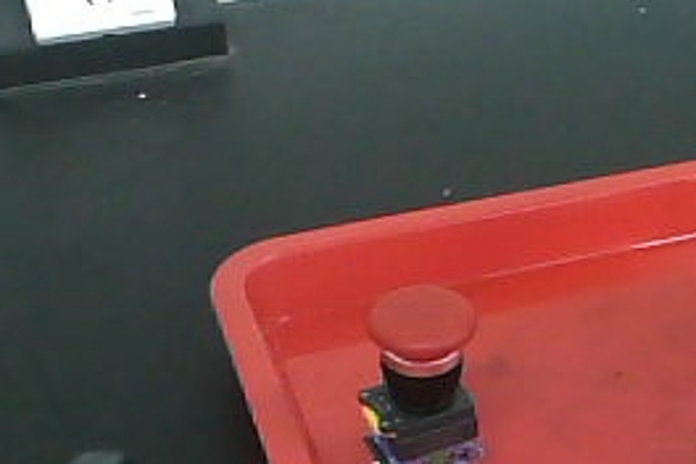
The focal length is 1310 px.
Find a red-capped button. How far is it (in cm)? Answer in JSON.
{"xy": [420, 325], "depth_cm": 45.1}
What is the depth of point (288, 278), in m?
0.578
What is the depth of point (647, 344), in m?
0.569
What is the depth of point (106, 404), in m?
0.538
